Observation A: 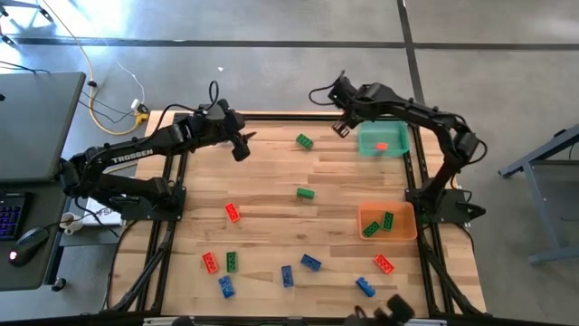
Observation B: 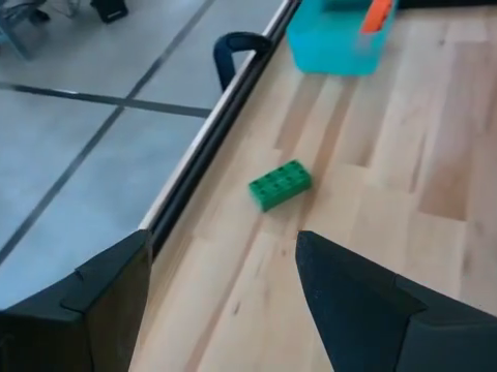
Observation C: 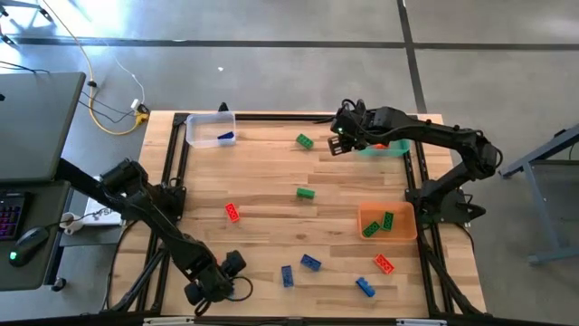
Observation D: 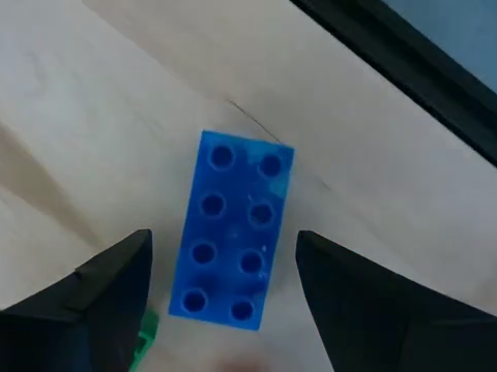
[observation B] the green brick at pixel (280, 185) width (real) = 3.8 cm
